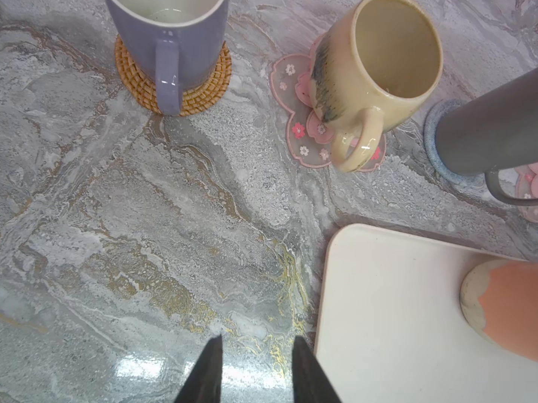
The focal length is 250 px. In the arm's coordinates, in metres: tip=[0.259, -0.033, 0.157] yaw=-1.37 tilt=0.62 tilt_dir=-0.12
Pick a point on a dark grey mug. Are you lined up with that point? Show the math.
Dark grey mug: pixel (508, 121)
Where the gripper would land if it went straight down: (219, 284)
Error right in the image ≈ 0.256 m
Error up in the image ≈ 0.141 m
Image right, in the arm's axes = (cos(yaw), sin(yaw)) = (cos(-1.37), sin(-1.37)) = (0.199, -0.980)
Image up, in the arm's axes = (-sin(yaw), cos(yaw)) = (0.980, 0.199)
Move = error right * image right + error up * image up = 0.256 * (0.199, -0.980) + 0.141 * (0.980, 0.199) = (0.189, -0.223) m
New position = tip + move = (0.259, -0.033) + (0.189, -0.223) = (0.448, -0.256) m
Length of the move = sqrt(0.189^2 + (-0.223)^2) = 0.292 m
Lined up (within 0.02 m)? 0.292 >= 0.02, so no
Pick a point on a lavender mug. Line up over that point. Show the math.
Lavender mug: pixel (169, 37)
Where the gripper would land if it went straight down: (219, 284)
Error right in the image ≈ -0.043 m
Error up in the image ≈ 0.164 m
Image right, in the arm's axes = (cos(yaw), sin(yaw)) = (cos(-1.37), sin(-1.37)) = (0.199, -0.980)
Image up, in the arm's axes = (-sin(yaw), cos(yaw)) = (0.980, 0.199)
Move = error right * image right + error up * image up = -0.043 * (0.199, -0.980) + 0.164 * (0.980, 0.199) = (0.152, 0.075) m
New position = tip + move = (0.259, -0.033) + (0.152, 0.075) = (0.411, 0.042) m
Length of the move = sqrt(0.152^2 + 0.075^2) = 0.169 m
Lined up to begin with (within 0.02 m)? 0.169 >= 0.02, so no
